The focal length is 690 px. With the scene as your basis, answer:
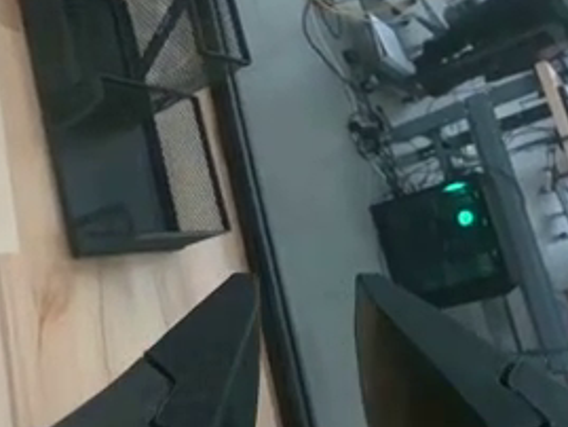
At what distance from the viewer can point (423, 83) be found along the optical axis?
340.1 cm

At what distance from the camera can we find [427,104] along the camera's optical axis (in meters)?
3.41

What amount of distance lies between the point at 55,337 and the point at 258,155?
1.99m

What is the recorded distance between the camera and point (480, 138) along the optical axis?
308.4 centimetres

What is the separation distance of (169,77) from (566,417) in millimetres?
439

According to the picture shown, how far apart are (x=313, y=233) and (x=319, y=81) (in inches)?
31.09

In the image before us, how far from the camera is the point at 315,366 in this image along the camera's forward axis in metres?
2.27

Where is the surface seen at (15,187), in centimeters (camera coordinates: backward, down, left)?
(-39.6, -1.6, 15.9)

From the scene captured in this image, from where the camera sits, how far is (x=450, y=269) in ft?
9.40

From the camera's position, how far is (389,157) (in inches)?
129.19

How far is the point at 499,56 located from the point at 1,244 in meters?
3.12

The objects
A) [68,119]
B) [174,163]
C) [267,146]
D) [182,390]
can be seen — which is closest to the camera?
[182,390]

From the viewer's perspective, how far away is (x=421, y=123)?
326.4 centimetres

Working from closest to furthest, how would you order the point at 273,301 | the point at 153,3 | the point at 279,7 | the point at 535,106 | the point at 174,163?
the point at 153,3
the point at 174,163
the point at 273,301
the point at 279,7
the point at 535,106

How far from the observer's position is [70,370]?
1.294 ft

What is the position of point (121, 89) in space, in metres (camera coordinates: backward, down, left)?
(-0.435, -0.080, 0.106)

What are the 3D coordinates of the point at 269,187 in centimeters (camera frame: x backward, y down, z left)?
(-235.5, -9.3, 5.5)

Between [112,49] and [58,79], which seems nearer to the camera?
[58,79]

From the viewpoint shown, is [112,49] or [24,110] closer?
[24,110]

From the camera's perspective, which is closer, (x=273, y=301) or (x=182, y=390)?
(x=182, y=390)

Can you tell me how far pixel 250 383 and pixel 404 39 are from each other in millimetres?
3544

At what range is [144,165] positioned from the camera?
501 millimetres

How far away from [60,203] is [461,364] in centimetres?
38.1
